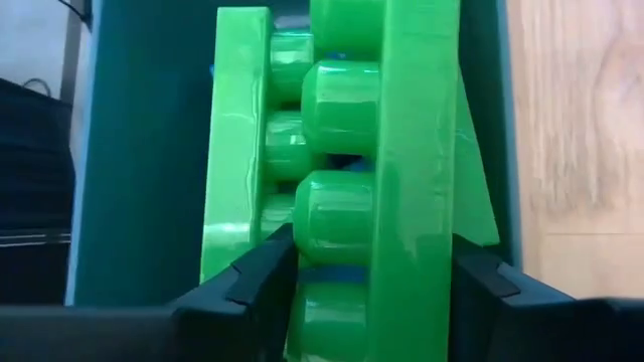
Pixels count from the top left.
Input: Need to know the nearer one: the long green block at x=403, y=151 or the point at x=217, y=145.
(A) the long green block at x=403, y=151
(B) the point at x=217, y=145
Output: (A)
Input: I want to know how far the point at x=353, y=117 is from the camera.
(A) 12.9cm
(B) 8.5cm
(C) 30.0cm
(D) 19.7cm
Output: (B)
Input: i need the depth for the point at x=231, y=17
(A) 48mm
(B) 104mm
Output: (B)
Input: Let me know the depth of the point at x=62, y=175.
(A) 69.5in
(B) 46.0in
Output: (B)
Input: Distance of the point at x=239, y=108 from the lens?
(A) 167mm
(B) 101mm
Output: (B)
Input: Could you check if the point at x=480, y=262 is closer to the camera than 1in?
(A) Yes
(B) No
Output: (B)
